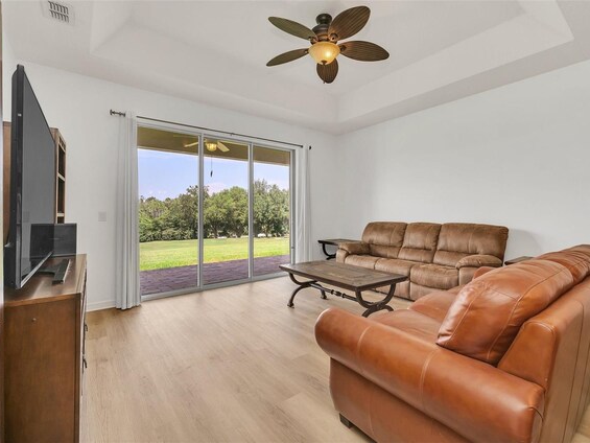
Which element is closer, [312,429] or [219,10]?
[312,429]

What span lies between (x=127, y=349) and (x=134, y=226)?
5.26 feet

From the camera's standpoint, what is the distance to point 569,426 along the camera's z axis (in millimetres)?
1189

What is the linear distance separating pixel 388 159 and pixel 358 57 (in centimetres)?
235

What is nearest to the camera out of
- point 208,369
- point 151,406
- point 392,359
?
point 392,359

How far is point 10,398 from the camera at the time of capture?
1.21 m

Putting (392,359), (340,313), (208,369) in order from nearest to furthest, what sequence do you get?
1. (392,359)
2. (340,313)
3. (208,369)

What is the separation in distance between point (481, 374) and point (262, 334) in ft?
6.77

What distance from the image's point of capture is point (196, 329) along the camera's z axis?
284 cm

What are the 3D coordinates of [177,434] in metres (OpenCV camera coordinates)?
(-0.59, 1.07, 1.53)

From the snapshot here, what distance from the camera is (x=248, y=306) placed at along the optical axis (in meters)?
3.48

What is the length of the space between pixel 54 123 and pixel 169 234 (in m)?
1.71

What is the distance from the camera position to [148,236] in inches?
158

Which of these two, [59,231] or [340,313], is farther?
[59,231]

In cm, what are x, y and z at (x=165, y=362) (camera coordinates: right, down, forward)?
(-95, 104, 225)

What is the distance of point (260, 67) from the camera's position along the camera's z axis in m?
4.03

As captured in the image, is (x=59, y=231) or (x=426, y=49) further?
(x=426, y=49)

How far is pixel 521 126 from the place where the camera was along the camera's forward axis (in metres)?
3.42

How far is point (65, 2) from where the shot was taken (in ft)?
7.68

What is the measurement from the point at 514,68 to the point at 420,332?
323cm

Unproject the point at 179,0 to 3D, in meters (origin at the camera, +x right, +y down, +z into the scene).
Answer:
(-1.05, -2.01, 2.76)

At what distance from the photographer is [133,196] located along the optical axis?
3588 millimetres

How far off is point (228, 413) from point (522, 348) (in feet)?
4.90
